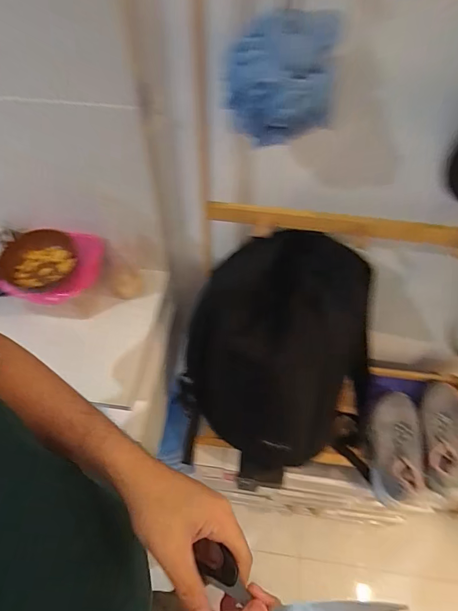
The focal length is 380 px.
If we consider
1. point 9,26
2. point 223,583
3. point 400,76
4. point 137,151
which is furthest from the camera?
point 137,151

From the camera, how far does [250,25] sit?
16.26 inches

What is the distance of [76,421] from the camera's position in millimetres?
354

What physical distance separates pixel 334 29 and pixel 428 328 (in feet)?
2.151

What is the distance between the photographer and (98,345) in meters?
0.725

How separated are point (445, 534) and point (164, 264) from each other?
1.298 metres

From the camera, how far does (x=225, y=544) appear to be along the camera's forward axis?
31.3 centimetres

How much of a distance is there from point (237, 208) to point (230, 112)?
0.544 ft

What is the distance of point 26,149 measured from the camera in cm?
61.3

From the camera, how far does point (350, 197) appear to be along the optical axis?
659mm

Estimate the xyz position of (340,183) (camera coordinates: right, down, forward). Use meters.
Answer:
(0.183, -0.194, 0.651)

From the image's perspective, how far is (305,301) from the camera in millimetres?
628

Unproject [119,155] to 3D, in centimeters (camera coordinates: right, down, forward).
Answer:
(-17.2, -22.9, 61.8)

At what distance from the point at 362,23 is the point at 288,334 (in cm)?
41.9

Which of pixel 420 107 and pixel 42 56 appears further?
pixel 420 107

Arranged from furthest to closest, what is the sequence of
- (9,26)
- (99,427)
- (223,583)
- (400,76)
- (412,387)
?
1. (412,387)
2. (400,76)
3. (9,26)
4. (99,427)
5. (223,583)

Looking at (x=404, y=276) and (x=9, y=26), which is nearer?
(x=9, y=26)

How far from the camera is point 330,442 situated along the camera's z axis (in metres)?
0.886

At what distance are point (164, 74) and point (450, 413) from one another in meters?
0.866

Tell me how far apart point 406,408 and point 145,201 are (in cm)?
73.4

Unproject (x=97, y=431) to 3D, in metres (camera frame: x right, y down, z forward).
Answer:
(-0.124, 0.121, 0.350)

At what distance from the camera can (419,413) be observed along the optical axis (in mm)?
875

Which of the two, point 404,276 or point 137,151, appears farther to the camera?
point 404,276
